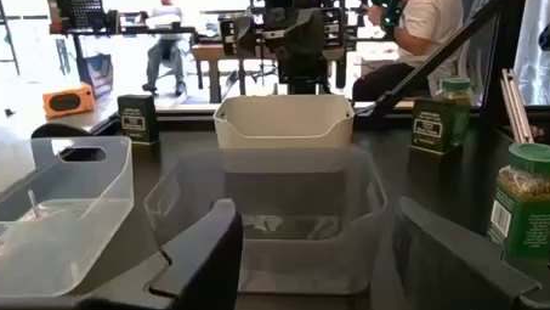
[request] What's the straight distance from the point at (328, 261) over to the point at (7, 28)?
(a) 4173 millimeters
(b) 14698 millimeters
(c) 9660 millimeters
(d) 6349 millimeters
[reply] a
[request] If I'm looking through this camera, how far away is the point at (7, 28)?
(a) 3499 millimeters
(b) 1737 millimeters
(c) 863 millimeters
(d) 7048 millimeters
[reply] a
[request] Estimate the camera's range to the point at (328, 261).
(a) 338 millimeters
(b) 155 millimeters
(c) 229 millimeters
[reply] a
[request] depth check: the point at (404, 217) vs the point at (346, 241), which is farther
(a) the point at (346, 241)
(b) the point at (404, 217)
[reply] a
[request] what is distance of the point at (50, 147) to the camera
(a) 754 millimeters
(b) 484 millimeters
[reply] b
